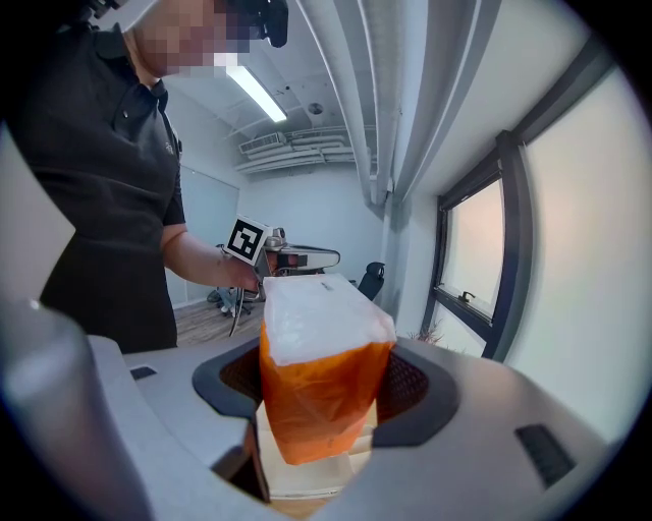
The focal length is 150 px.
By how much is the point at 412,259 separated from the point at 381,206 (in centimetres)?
144.6

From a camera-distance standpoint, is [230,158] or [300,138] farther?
[230,158]

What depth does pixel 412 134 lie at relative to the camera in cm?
79.4

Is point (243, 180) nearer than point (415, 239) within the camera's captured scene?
No

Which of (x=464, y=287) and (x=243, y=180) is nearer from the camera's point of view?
(x=464, y=287)

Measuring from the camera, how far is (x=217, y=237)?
274.2cm

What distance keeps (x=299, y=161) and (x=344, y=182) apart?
92.2 cm

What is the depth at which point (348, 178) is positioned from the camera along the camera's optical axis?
8.420 feet

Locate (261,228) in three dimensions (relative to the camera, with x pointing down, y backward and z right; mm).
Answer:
(-47, -231, -104)

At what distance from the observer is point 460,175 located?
78.0 centimetres

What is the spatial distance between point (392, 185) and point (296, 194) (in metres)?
1.77

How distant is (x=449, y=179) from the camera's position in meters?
0.88

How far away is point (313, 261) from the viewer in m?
0.27

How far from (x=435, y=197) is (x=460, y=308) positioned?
40.41 inches

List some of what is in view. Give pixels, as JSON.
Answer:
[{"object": "holder", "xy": [306, 472]}, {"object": "pack", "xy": [320, 375]}]

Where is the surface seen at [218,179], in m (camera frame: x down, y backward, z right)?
(-1.543, -2.456, -2.133)

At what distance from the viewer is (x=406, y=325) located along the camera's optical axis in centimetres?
137.3

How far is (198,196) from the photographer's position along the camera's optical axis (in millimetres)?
2167
